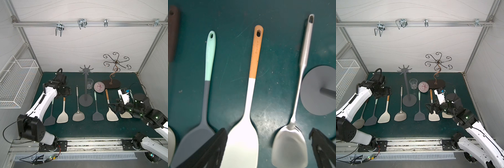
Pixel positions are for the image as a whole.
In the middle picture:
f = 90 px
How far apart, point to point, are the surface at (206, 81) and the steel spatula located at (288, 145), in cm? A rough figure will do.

29 cm.

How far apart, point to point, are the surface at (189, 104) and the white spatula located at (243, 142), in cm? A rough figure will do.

17 cm.

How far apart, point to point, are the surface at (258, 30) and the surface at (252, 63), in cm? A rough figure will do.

8 cm.

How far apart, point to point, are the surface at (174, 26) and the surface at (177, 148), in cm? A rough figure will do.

29 cm.

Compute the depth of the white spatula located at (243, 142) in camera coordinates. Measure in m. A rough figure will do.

0.27 m.

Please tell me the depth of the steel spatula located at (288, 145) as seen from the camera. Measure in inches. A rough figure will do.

11 in.

